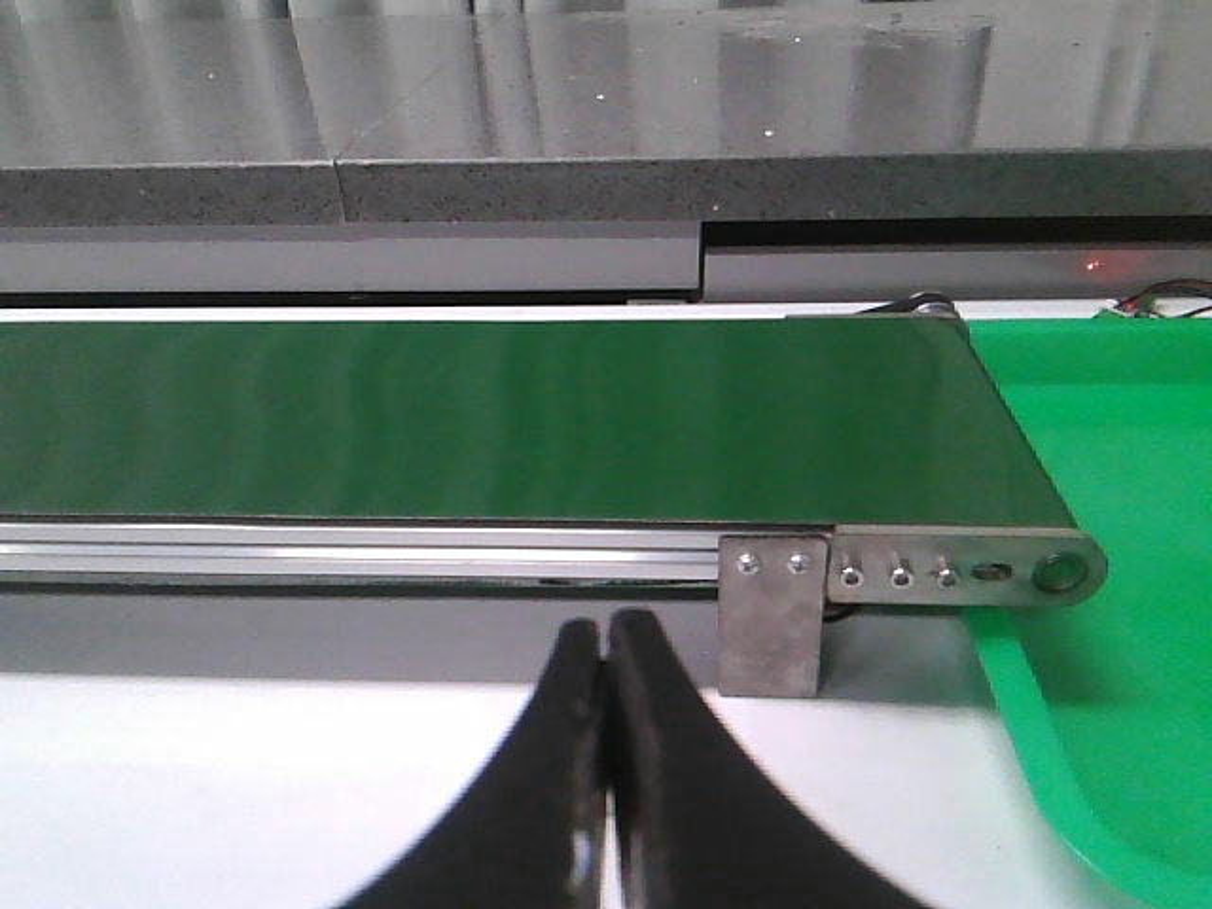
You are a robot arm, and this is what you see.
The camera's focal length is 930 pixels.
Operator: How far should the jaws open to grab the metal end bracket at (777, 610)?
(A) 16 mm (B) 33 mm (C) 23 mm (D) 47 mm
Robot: B
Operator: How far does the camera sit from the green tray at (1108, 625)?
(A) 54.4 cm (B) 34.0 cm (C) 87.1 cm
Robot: B
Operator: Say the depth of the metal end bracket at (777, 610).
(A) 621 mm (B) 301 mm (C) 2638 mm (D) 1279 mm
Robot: B
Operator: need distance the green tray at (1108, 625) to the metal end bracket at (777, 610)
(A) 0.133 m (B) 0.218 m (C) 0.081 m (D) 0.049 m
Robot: A
